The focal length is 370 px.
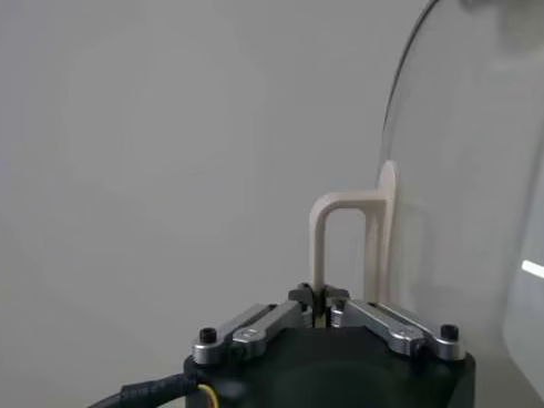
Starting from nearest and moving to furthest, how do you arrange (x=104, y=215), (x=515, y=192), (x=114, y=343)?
(x=515, y=192) < (x=104, y=215) < (x=114, y=343)

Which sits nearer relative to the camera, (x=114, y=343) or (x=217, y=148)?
(x=217, y=148)

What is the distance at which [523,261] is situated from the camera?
525mm

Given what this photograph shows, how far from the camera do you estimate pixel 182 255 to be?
2.147 ft

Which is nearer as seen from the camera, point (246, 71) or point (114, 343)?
point (246, 71)

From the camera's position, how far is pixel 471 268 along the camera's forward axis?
22.66 inches

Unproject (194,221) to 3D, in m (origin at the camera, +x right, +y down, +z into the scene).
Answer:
(-0.132, 0.030, 0.637)

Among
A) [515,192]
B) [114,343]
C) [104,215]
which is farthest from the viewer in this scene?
[114,343]

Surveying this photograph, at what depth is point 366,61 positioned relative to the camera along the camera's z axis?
1.777 feet

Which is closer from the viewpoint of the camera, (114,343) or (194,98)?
(194,98)

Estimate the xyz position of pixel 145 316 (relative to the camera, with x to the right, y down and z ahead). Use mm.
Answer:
(-234, 209, 691)

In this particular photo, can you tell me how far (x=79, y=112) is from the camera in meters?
0.610

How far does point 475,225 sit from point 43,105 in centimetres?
72.2

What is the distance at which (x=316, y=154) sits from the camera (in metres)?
0.584

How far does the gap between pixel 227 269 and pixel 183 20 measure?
406 millimetres

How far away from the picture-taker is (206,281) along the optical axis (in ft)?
2.168

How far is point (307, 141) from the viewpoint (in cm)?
58.2

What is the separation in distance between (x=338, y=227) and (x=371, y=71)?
0.248 metres

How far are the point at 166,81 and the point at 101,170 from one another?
0.613 ft

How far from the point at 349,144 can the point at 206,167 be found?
23.6 centimetres

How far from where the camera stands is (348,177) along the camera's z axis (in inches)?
22.98

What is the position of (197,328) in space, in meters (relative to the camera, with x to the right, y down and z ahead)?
(-0.137, 0.232, 0.685)

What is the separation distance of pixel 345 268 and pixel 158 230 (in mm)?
328
